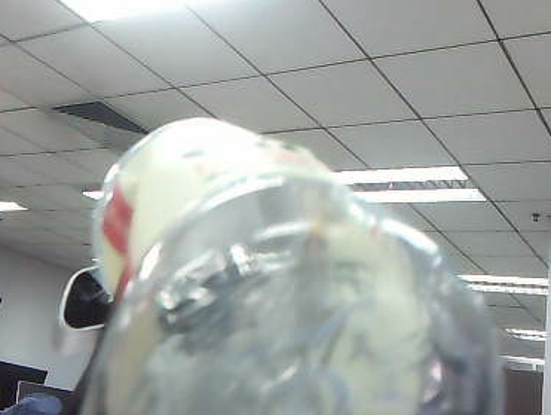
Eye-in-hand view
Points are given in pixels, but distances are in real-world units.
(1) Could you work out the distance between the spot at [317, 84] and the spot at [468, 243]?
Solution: 2.40 m
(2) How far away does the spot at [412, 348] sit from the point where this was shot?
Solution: 0.10 m
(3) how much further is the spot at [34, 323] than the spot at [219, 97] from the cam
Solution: 3.09 m
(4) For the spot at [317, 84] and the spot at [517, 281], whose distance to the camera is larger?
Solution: the spot at [517, 281]
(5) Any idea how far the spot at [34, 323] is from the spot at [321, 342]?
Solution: 7.09 m
